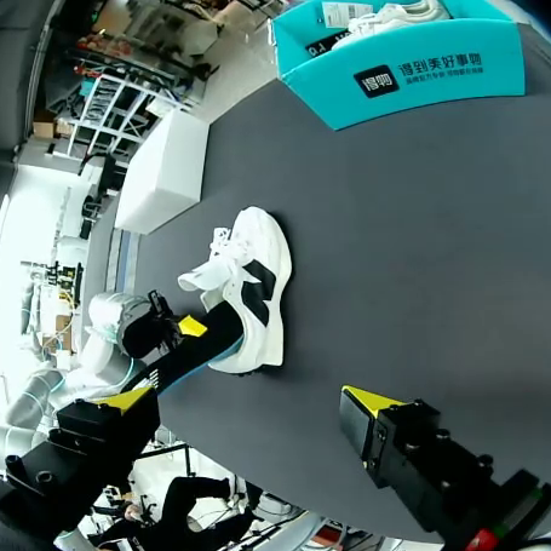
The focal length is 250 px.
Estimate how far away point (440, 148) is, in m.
0.240
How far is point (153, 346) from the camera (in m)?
0.432
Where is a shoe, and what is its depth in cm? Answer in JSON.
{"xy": [247, 271], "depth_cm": 39.8}
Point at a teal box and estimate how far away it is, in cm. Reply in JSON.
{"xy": [362, 93], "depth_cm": 26.4}
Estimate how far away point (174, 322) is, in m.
0.403
